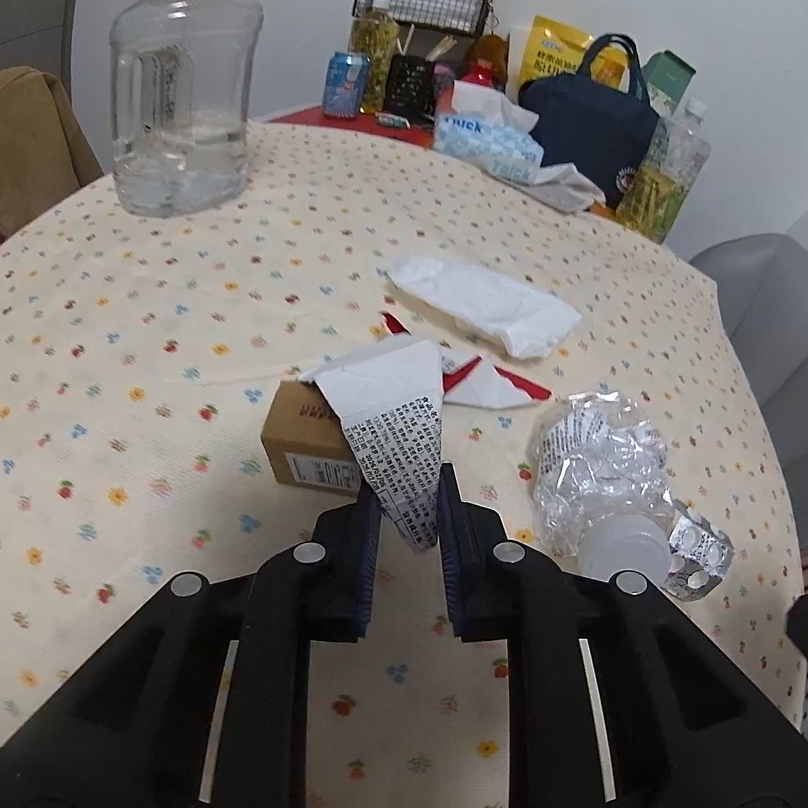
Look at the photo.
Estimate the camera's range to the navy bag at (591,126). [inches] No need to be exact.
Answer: ~18 inches.
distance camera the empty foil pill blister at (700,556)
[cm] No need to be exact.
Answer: ~12 centimetres.
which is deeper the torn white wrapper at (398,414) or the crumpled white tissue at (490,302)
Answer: The crumpled white tissue.
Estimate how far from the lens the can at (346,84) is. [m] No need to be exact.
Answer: ~0.49 metres.
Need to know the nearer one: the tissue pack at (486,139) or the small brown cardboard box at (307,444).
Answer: The small brown cardboard box.
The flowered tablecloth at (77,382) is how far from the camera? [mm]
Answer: ~146 millimetres.
